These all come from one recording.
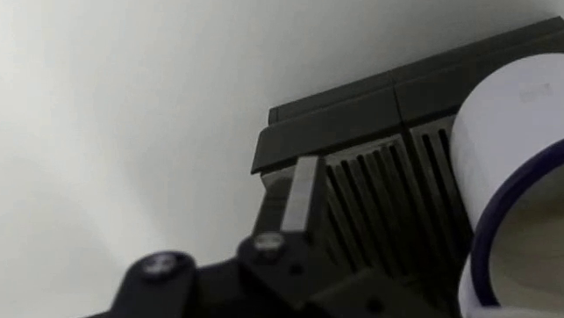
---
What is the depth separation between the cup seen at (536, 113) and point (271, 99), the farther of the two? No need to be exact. Around 14 centimeters deeper.
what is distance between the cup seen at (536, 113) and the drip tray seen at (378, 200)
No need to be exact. It's about 10 centimeters.
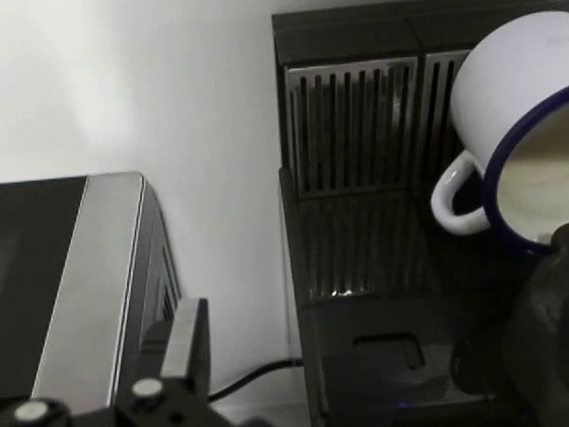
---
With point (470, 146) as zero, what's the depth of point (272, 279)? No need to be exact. That's about 21 centimeters.
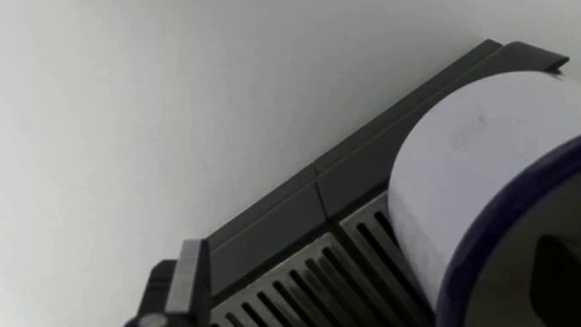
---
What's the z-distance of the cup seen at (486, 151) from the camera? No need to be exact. Estimated at 15 centimeters.
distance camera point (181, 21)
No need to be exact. Estimated at 26 centimeters.
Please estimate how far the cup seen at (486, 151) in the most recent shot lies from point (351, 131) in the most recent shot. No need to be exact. It's about 13 centimeters.
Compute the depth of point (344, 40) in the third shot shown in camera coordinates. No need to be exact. It's roughly 27 centimeters from the lens.
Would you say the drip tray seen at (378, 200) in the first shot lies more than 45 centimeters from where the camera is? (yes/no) No.
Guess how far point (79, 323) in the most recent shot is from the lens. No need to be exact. 31 centimeters from the camera.
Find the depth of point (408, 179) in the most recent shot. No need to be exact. That's 19 centimeters.
